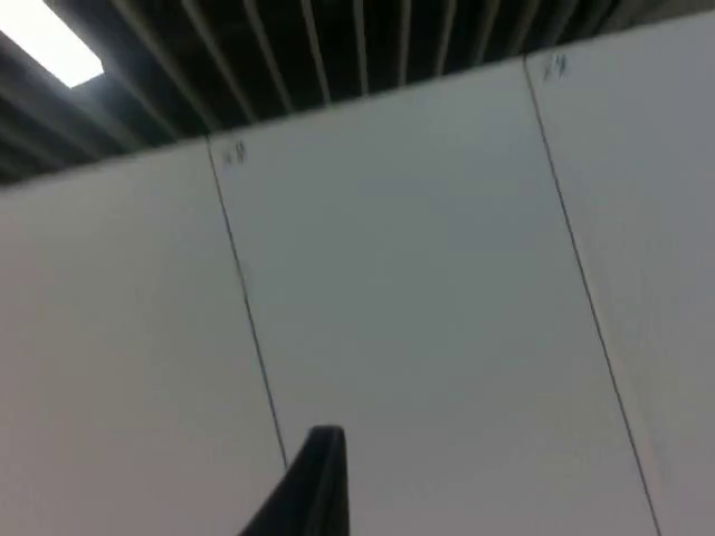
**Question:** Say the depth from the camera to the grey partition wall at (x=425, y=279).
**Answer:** 75.7 centimeters.

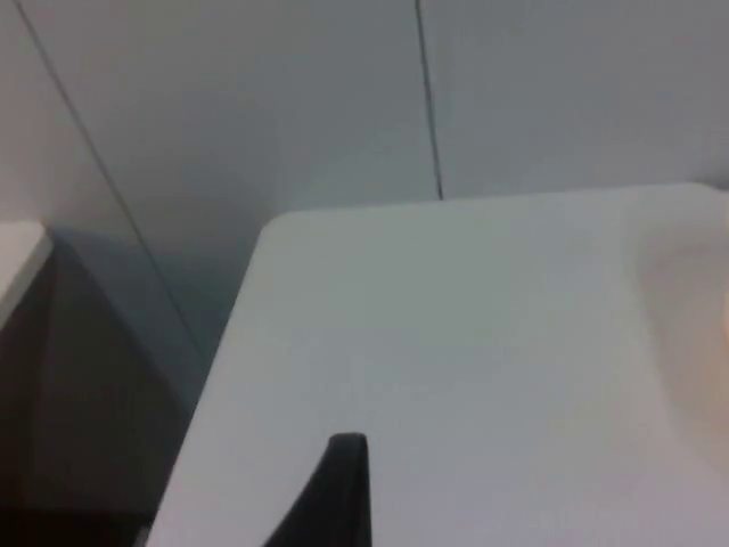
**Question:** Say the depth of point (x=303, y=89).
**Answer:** 73.0 centimeters.

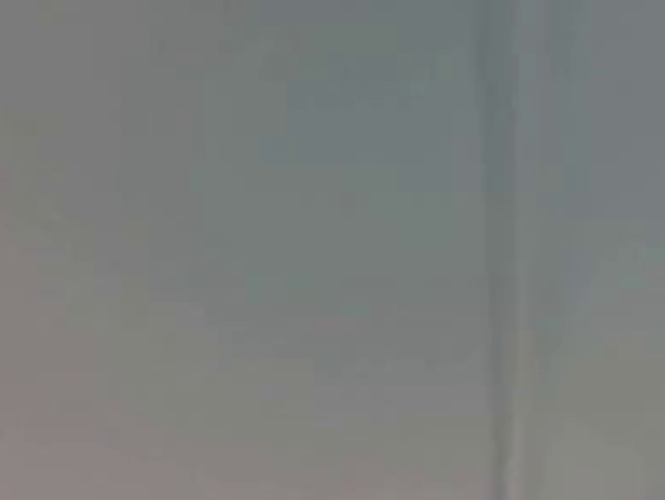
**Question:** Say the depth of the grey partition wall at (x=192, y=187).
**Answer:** 45.8 centimeters.

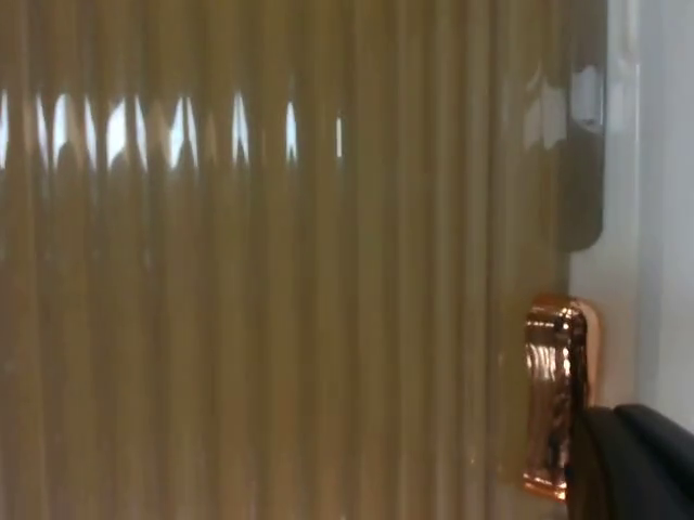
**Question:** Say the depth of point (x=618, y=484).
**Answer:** 8.9 centimeters.

